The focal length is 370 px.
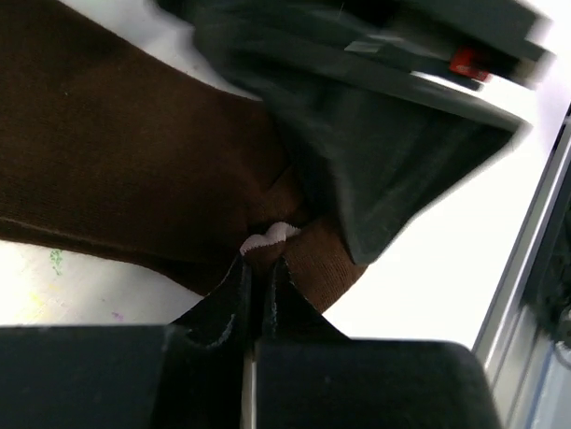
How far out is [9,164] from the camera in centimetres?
11.5

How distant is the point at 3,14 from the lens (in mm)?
119

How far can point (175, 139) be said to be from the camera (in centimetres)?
14.8

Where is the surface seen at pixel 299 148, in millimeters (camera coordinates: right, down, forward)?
(5, -27, 147)

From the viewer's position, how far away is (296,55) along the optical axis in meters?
0.073

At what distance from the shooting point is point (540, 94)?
1.110ft

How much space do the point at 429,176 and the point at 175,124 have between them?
0.328 ft

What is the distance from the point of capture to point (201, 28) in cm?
6.7

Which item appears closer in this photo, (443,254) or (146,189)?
(146,189)

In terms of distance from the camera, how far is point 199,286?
0.143m

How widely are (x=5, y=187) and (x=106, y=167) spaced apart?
31mm

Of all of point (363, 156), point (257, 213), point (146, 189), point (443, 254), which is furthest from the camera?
point (443, 254)

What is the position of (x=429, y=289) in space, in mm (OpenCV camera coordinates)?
(88, 46, 223)

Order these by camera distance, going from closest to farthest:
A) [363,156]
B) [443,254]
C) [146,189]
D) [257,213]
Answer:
1. [363,156]
2. [146,189]
3. [257,213]
4. [443,254]

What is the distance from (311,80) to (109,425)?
79 millimetres

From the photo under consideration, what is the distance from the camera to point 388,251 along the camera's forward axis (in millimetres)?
208

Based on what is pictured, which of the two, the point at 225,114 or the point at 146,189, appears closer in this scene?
the point at 146,189

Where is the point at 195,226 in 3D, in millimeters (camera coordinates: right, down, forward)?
(-36, 5, 144)

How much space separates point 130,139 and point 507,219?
0.891 feet

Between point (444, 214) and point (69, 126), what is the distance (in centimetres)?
21.5

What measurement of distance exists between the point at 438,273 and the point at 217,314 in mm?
182

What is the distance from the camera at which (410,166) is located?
4.93 inches

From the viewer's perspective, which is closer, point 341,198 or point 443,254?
point 341,198
